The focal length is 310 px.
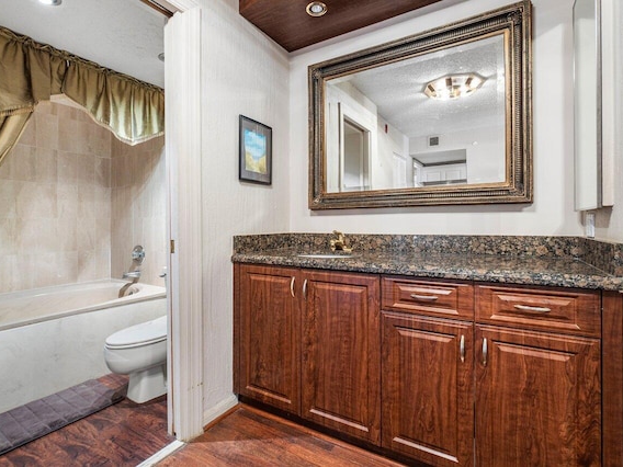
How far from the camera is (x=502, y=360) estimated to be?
3.76 feet

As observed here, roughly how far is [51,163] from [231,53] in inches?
91.3

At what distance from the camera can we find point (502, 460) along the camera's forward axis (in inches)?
45.3

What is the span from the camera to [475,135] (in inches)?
68.2

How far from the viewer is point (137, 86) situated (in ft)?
9.02

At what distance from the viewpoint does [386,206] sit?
200 cm

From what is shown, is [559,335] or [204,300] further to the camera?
[204,300]

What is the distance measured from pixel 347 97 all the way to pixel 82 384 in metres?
2.68

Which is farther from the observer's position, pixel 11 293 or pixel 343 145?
pixel 11 293

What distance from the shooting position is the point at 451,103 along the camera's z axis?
1.79 metres

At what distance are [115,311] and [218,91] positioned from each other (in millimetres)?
1800

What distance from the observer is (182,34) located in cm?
153

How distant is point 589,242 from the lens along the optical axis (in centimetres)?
131

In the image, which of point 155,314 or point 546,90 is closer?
point 546,90

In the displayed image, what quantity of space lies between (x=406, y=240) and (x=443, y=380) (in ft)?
2.87

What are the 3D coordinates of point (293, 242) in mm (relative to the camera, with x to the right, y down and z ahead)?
(-139, 69, 2331)

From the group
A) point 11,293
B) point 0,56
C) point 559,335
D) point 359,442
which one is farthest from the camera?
point 11,293

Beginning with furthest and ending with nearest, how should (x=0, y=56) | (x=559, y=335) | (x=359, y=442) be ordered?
(x=0, y=56)
(x=359, y=442)
(x=559, y=335)

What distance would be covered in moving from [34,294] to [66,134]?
156 cm

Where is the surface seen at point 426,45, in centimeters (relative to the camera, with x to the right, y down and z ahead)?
(67, -110, 183)

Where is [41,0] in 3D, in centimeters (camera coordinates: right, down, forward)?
(-158, -137, 178)

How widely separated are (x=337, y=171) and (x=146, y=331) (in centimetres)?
166

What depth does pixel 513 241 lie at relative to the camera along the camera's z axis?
164 centimetres
